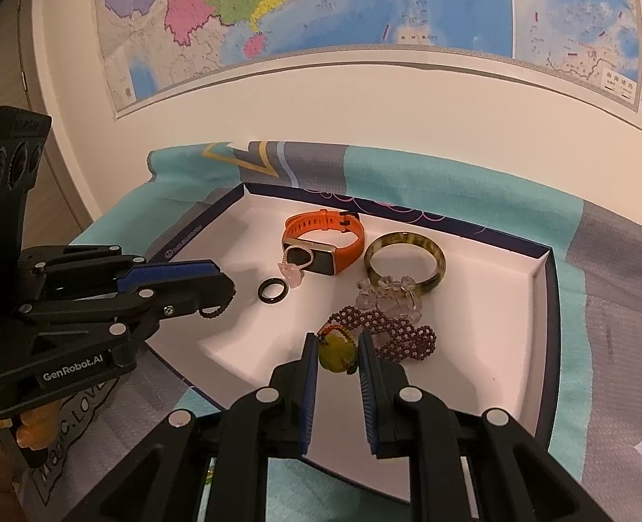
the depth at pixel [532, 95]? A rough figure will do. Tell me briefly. The depth is 7 inches.
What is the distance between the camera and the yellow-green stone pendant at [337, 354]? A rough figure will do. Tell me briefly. That's 5 inches.
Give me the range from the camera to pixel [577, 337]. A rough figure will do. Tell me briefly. It's about 5 inches away.
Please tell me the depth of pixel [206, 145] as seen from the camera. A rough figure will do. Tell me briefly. I'd estimate 16 inches.
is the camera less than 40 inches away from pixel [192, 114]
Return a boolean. true
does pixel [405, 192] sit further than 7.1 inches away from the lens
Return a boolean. true
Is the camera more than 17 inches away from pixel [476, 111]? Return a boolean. false
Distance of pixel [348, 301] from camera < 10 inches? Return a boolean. true
